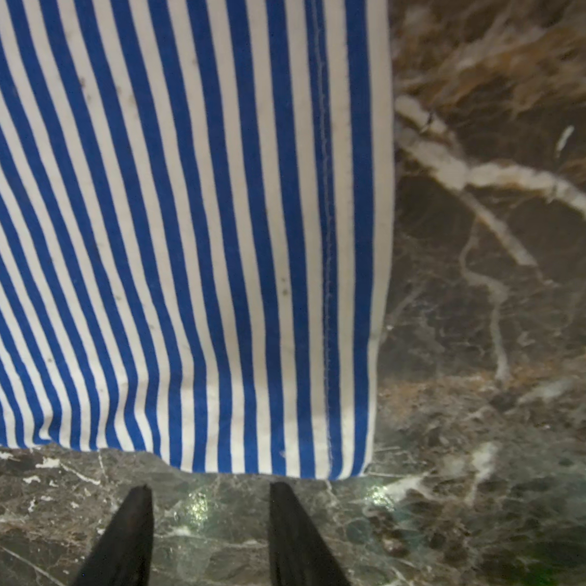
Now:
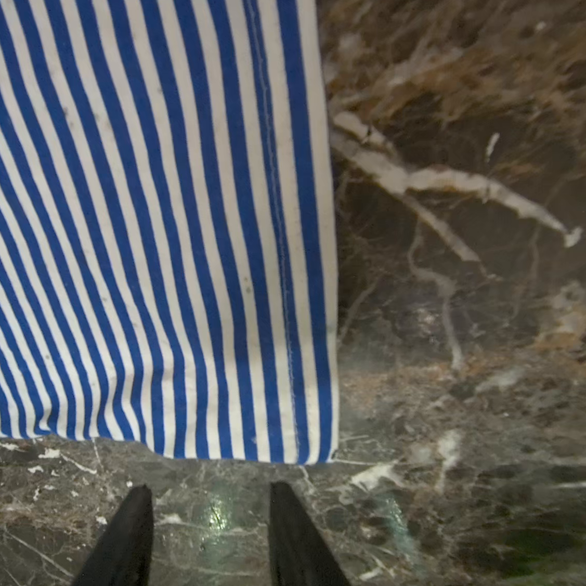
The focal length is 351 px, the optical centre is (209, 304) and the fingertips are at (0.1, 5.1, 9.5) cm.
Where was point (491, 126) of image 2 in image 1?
[565, 117]
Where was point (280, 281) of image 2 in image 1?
[323, 283]
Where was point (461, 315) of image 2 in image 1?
[511, 323]
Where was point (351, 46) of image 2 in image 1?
[419, 20]
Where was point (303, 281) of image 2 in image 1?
[350, 283]
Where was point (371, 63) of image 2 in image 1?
[439, 41]
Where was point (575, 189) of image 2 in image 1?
out of view
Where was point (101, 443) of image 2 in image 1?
[106, 452]
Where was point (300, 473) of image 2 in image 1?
[323, 485]
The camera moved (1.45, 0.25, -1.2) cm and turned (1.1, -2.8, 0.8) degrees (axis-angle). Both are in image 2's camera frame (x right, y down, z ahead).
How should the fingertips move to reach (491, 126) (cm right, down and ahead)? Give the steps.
Same point in image 1: (565, 117)
Lens distortion: small
With the camera's turn undone = (565, 117) rotated by (-1.1, 2.8, -0.8) degrees = (595, 111)
Shift in x = 595 - 491 = 104 px
Pixels from centre = 595 - 209 = 386 px
Depth = (focal length * move right - pixels from centre * move ahead) / shift = (351 * 1.45 - 386 * (-1.2)) / 104 = (508.95 - (-463.2)) / 104 = 972.15 / 104 = 9.3 cm
Right of the camera ~ 7.5 cm
Down from the camera ~ -4.5 cm
From the fingertips = (right, down, depth) - fingertips = (7.5, -4.5, 9.3) - (0.1, 5.1, 9.5) = (7.4, -9.6, -0.2) cm
If I closed now, would that point be between the fingertips? no
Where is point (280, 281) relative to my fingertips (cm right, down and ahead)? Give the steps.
Same point in image 1: (323, 283)
Lens distortion: small
With the camera's turn undone = (323, 283) rotated by (-1.1, 2.8, -0.8) degrees = (342, 288)
Shift in x = 342 - 280 = 62 px
Pixels from centre = 342 - 209 = 133 px
Depth = (focal length * move right - pixels from centre * move ahead) / shift = (351 * 1.45 - 133 * (-1.2)) / 62 = (508.95 - (-159.6)) / 62 = 668.55 / 62 = 10.8 cm
Right of the camera = (x - centre x) * depth / focal length = (280 - 209) * 10.8 / 351 = 2.2 cm
Down from the camera = (y - centre y) * depth / focal length = (281 - 304) * 10.8 / 351 = -0.7 cm
From the fingertips = (right, down, depth) - fingertips = (2.2, -0.7, 10.8) - (0.1, 5.1, 9.5) = (2.1, -5.8, 1.3) cm
If I closed now, would that point be between the fingertips? no
